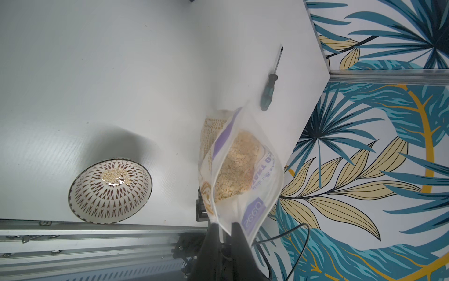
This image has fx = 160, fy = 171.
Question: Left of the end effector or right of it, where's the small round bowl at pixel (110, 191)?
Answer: Left

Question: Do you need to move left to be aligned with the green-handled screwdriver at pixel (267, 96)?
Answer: Nope

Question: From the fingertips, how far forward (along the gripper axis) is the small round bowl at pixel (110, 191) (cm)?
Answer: 16.0 centimeters

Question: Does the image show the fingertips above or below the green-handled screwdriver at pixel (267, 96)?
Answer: Below

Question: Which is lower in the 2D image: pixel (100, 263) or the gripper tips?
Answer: Pixel (100, 263)

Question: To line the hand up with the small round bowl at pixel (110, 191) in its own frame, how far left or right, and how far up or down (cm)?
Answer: Left 21.4 centimeters, then down 12.6 centimeters

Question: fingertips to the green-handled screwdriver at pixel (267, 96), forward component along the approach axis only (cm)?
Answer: 39.9 centimeters

